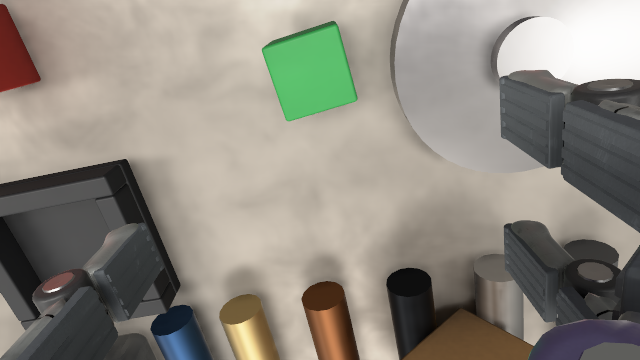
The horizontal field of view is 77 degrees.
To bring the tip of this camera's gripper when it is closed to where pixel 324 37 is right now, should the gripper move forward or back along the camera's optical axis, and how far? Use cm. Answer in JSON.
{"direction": "forward", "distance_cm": 7.6}

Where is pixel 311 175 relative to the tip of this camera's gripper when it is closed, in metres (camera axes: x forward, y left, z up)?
(0.158, 0.007, 0.016)

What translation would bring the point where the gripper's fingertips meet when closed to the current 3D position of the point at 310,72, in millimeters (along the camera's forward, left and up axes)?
(83, 6, 74)

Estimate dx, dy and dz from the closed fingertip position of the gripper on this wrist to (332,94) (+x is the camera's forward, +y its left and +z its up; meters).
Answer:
(0.088, -0.007, 0.062)

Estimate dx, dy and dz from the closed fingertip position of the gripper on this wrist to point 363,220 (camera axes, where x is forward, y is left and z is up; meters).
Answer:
(0.174, -0.034, -0.020)

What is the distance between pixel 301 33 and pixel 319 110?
4.5 centimetres

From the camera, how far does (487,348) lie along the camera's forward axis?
297mm

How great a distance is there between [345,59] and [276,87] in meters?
0.043

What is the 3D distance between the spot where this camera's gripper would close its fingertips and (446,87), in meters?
0.153

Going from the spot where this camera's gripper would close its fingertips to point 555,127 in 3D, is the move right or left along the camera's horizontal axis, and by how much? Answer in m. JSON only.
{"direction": "right", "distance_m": 0.059}

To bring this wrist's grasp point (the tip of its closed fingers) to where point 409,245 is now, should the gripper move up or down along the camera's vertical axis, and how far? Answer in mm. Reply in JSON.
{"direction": "down", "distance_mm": 41}

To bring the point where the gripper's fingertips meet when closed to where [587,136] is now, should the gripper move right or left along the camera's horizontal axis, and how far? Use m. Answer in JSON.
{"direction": "right", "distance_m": 0.057}

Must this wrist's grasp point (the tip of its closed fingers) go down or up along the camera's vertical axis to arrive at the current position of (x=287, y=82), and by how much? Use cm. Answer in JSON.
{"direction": "up", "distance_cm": 6.9}

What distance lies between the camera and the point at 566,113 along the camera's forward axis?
92mm

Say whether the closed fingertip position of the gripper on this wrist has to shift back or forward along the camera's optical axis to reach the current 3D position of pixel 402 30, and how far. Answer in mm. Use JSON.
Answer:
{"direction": "forward", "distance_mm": 97}

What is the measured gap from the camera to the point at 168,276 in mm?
328

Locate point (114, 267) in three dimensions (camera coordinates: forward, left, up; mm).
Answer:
(126, 64, -27)

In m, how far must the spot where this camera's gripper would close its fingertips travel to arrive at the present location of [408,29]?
0.151

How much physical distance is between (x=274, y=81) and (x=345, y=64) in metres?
0.042

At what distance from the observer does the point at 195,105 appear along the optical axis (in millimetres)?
284
